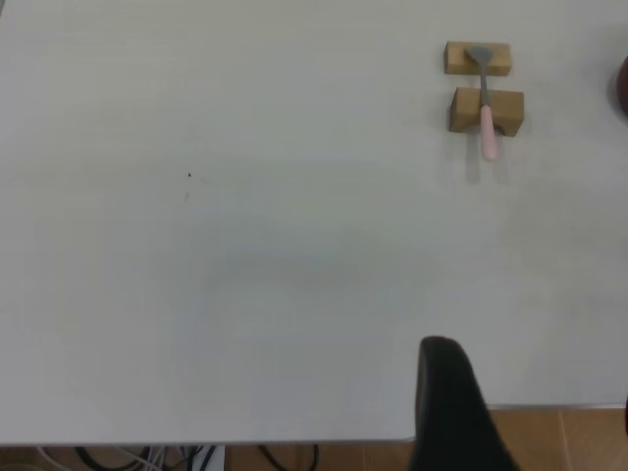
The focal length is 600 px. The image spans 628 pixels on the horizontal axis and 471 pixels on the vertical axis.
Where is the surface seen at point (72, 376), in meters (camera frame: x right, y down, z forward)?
(-0.196, 0.105, 0.478)

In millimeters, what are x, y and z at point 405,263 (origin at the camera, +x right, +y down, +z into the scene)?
(73, 18, 517)

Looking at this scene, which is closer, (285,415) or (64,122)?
(285,415)

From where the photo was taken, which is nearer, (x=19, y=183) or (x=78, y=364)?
(x=78, y=364)

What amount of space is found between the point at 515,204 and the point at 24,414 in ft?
1.449

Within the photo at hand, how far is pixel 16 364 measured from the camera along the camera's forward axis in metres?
0.483

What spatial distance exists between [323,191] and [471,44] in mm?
221

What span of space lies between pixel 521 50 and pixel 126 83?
0.403m

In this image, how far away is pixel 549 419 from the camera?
4.673ft

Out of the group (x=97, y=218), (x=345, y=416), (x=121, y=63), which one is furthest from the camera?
(x=121, y=63)

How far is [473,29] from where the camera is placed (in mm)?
635

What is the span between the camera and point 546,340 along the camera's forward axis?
48.6 centimetres

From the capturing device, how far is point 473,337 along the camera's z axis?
0.487 metres

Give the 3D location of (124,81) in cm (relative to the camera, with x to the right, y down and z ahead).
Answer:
(-19.7, -16.2, 60.9)

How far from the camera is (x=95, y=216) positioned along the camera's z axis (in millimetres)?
541

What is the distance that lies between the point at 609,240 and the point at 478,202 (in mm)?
115

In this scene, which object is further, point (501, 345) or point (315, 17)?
point (315, 17)

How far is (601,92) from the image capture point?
23.46 inches

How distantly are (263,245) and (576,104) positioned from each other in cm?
33.5

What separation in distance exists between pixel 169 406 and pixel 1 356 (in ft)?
0.474

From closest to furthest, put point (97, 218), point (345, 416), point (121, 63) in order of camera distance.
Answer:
point (345, 416)
point (97, 218)
point (121, 63)

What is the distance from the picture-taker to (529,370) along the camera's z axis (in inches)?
18.71

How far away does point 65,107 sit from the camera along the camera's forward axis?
0.595 m
